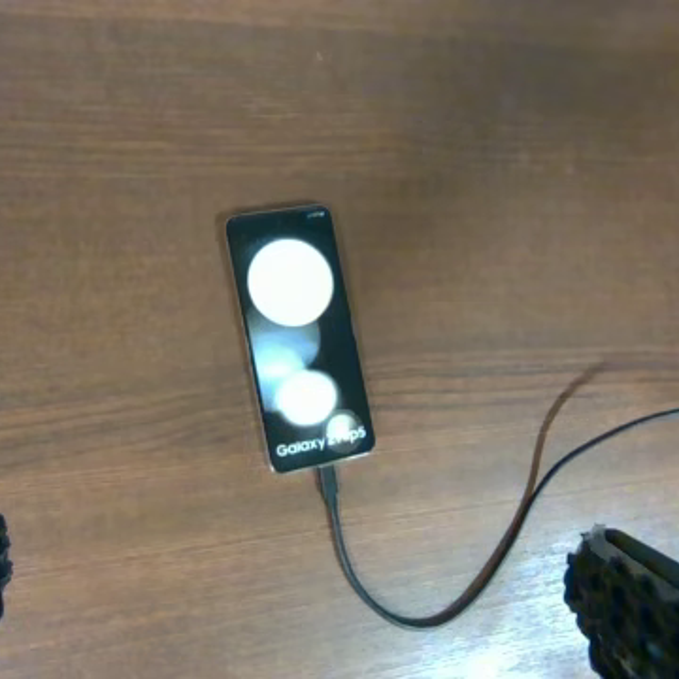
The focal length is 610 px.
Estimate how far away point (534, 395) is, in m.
0.442
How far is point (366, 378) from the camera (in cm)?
41.1
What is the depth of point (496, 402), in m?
0.433
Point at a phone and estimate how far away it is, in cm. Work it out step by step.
Location: (291, 291)
Opposite edges: (276, 209), (324, 463)
Size in the image = √((324 − 276)² + (463 − 209)²) = 258 px
Physical size ≈ 16.7 cm
Depth = focal length × physical size ÷ size in the image = 610 × 16.7 ÷ 258 = 39.5 cm
